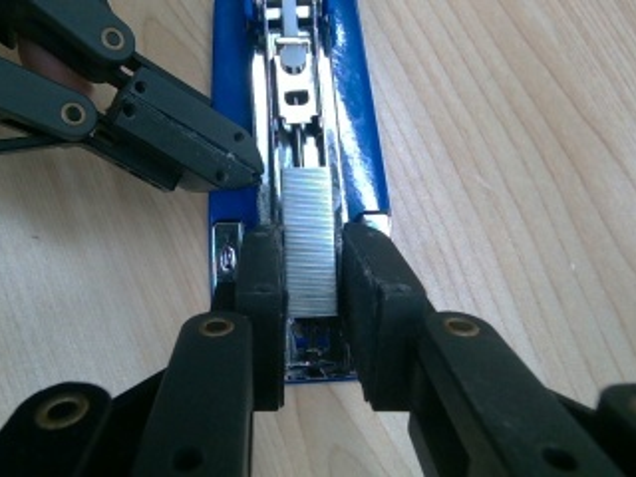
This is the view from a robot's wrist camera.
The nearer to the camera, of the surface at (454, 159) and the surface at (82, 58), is the surface at (82, 58).
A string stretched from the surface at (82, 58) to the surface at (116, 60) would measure 10mm.
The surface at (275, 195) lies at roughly 109mm from the camera.
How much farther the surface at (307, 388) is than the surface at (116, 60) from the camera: 43mm.
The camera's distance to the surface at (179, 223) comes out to 140mm.
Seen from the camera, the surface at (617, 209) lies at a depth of 154mm.
